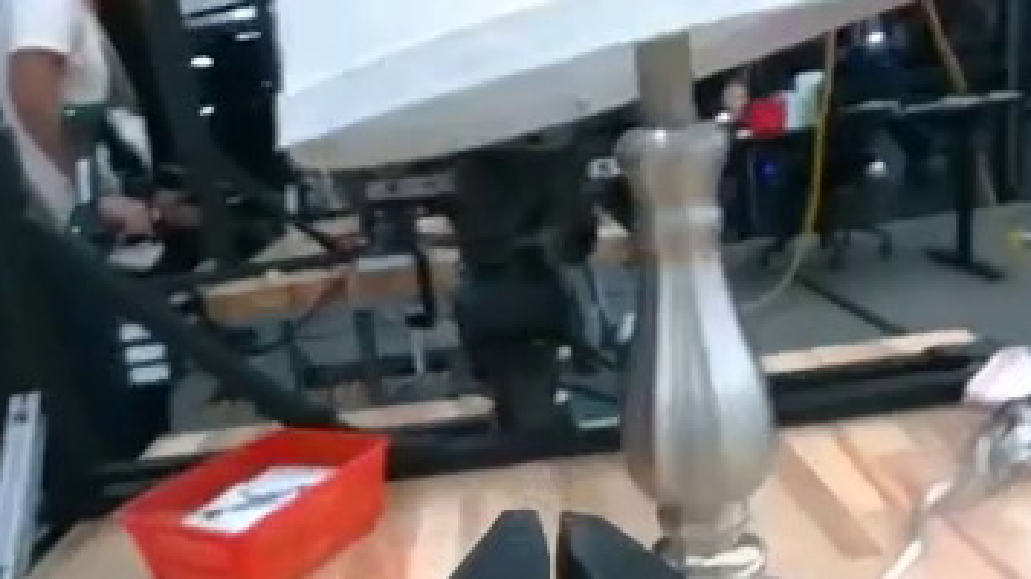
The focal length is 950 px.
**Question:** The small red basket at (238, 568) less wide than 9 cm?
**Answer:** No

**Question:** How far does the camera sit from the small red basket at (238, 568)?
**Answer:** 21 in

